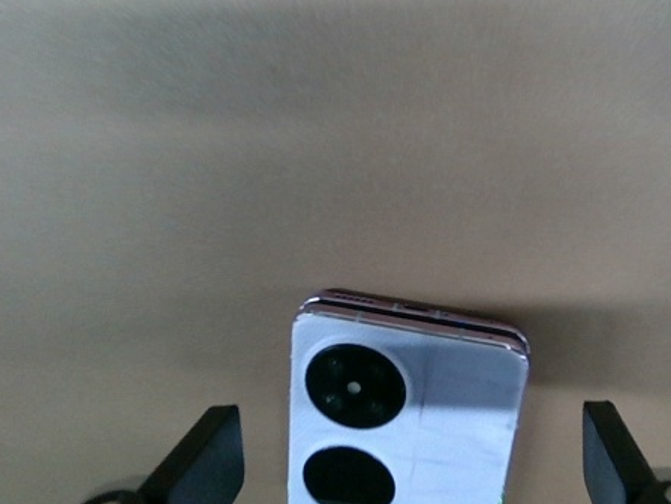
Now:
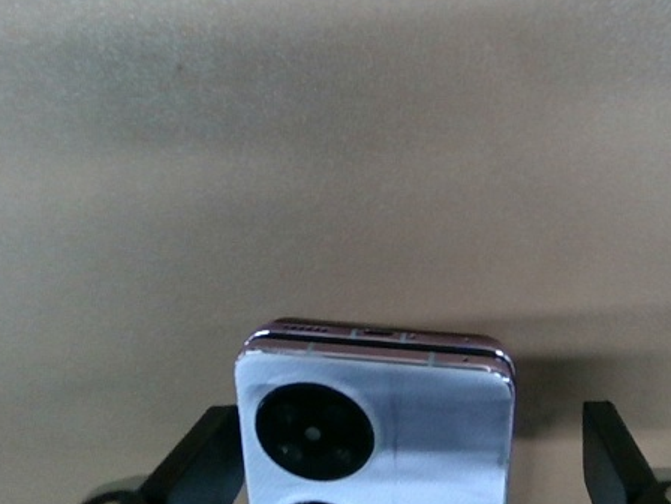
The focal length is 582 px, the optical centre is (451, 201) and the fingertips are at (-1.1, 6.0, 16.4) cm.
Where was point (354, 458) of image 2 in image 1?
[386, 411]
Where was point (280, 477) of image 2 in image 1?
[320, 423]
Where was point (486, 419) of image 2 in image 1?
[501, 388]
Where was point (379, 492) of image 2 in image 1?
[403, 443]
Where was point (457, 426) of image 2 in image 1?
[477, 392]
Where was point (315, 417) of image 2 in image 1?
[357, 374]
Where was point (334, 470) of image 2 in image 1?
[367, 420]
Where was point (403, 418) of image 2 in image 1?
[432, 381]
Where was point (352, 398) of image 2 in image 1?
[391, 360]
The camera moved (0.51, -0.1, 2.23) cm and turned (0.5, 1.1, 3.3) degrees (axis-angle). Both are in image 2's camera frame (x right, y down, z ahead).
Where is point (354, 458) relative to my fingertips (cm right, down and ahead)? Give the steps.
Same point in image 1: (386, 411)
Lens distortion: small
Corrected for the turn = (386, 411) rotated by (-0.5, -1.1, -3.3) degrees = (387, 421)
Parallax in y = 421 − 458 = -37 px
Pixels from centre = 421 − 201 = 220 px
Depth = (focal length × move down − pixels from centre × move ahead) ÷ parallax = (582 × (-0.1) − 220 × 2.23) ÷ (-37) = (-58.2 − 490.6) ÷ (-37) = -548.8 ÷ (-37) = 14.8 cm
Right of the camera = (x − centre x) × depth ÷ focal length = (354 − 451) × 14.8 ÷ 582 = -2.5 cm
Down from the camera = (y − centre y) × depth ÷ focal length = (458 − 201) × 14.8 ÷ 582 = 6.5 cm
Offset = (right, down, depth) − fingertips = (-2.5, 6.5, 14.8) − (-1.1, 6.0, 16.4) = (-1.4, 0.5, -1.6) cm
Between the fingers? yes
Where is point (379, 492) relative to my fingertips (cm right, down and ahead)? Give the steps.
Same point in image 1: (403, 443)
Lens distortion: small
Corrected for the turn = (403, 443) rotated by (-0.5, -1.1, -3.3) degrees = (406, 452)
Parallax in y = 452 − 492 = -40 px
Pixels from centre = 452 − 201 = 251 px
Depth = (focal length × move down − pixels from centre × move ahead) ÷ parallax = (582 × (-0.1) − 251 × 2.23) ÷ (-40) = (-58.2 − 559.73) ÷ (-40) = -617.93 ÷ (-40) = 15.4 cm
Right of the camera = (x − centre x) × depth ÷ focal length = (379 − 451) × 15.4 ÷ 582 = -1.9 cm
Down from the camera = (y − centre y) × depth ÷ focal length = (492 − 201) × 15.4 ÷ 582 = 7.7 cm
Offset = (right, down, depth) − fingertips = (-1.9, 7.7, 15.4) − (-1.1, 6.0, 16.4) = (-0.8, 1.7, -1.0) cm
Between the fingers? maybe
